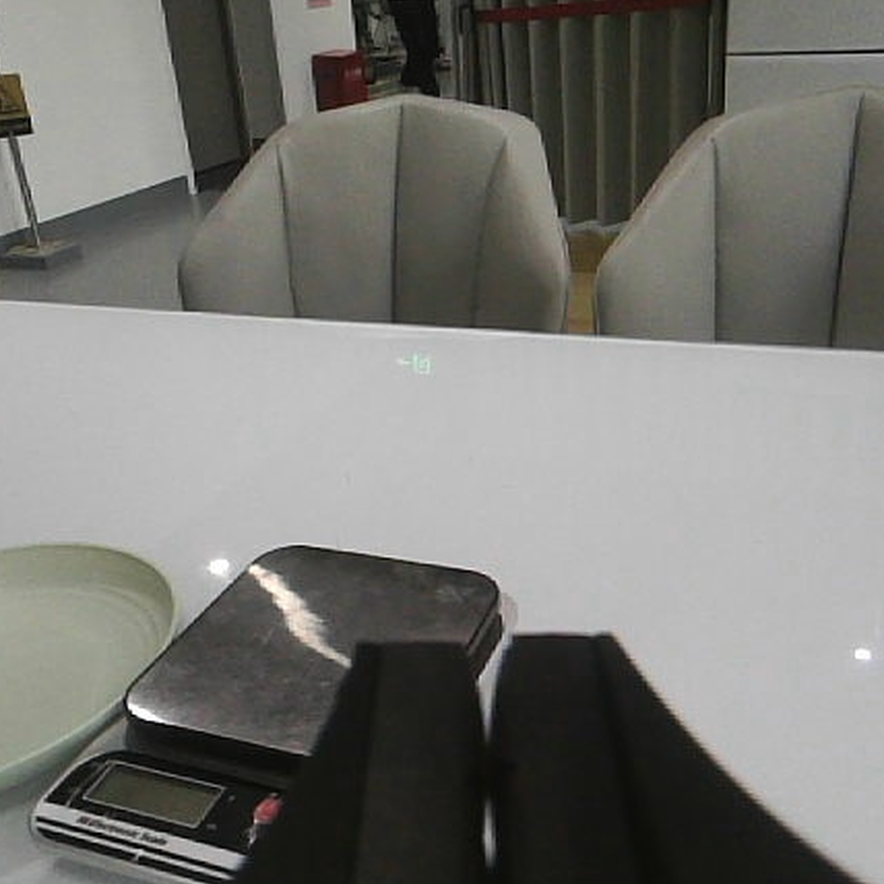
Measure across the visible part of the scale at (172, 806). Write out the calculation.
Physical span ≈ 20.5 cm
Edges: (74, 860), (428, 566)
Span in pixels = √((428 − 74)² + (860 − 566)²) = 460 px
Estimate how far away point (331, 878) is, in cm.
7.4
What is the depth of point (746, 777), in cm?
43.2
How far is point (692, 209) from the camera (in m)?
1.120
